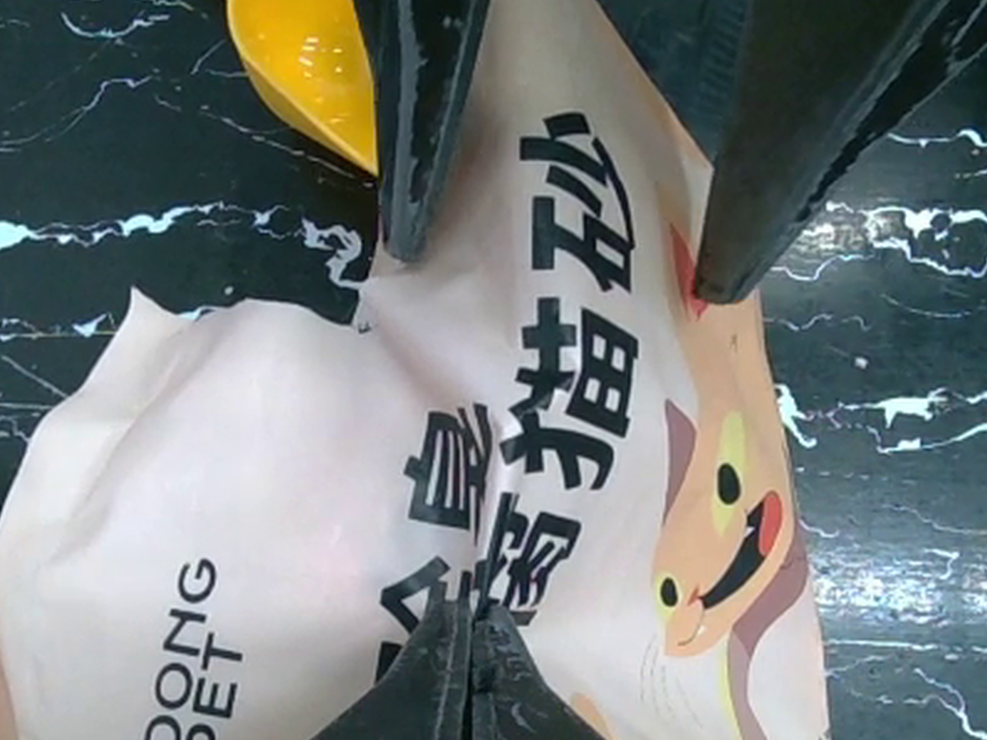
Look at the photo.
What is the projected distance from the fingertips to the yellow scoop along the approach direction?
0.24 m ahead.
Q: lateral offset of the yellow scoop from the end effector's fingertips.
I'd say 0.06 m left.
